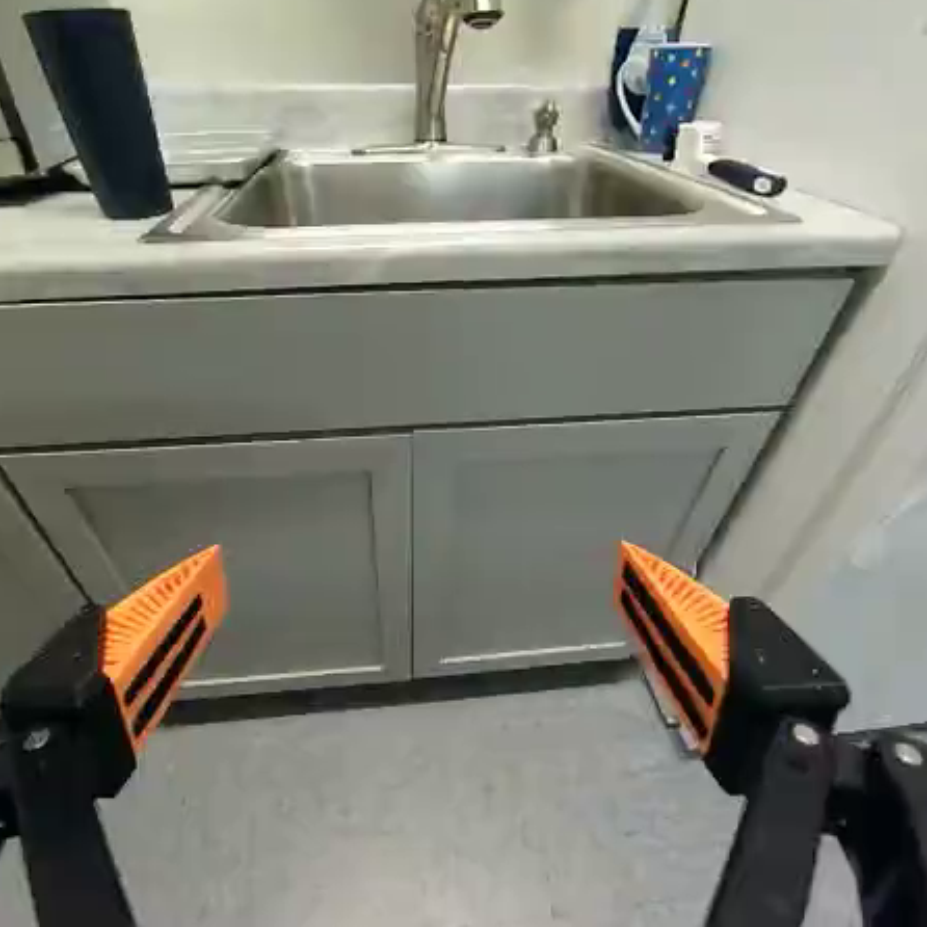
Does the width of the tall dark cup at (104, 113) exceed 8 inches? (yes/no)

no

Along the viewing direction, how far away is the tall dark cup at (104, 113)?

about 18.0 inches

The steel sink vs the faucet, which is nearer the lens?

the faucet

